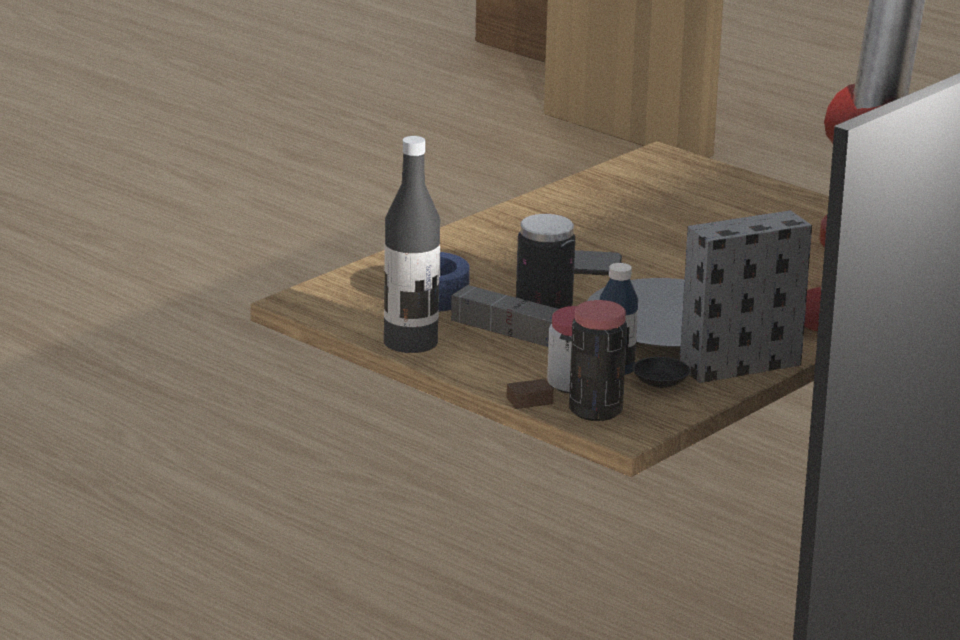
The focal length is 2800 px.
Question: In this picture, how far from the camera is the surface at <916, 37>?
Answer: Roughly 4.14m from the viewpoint.

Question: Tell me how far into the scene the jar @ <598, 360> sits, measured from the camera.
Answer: Depth: 3.66m.

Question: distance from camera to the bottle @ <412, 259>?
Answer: The camera is 3.83m from the bottle @ <412, 259>.

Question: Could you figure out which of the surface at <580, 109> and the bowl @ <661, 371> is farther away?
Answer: The surface at <580, 109> is the more distant one.

